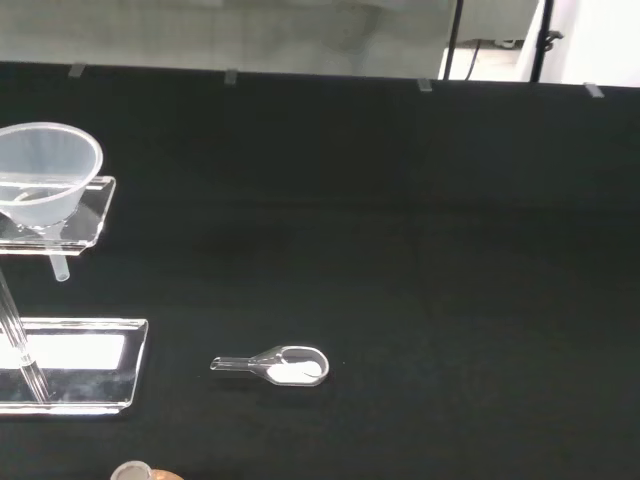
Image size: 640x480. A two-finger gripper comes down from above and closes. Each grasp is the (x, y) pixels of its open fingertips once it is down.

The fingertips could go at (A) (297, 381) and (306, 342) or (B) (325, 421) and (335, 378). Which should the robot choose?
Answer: A

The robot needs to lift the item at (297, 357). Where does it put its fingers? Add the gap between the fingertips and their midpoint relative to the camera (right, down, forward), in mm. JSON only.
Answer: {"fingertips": [[287, 377], [297, 344]], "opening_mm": 38, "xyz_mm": [-28, 111, 566]}

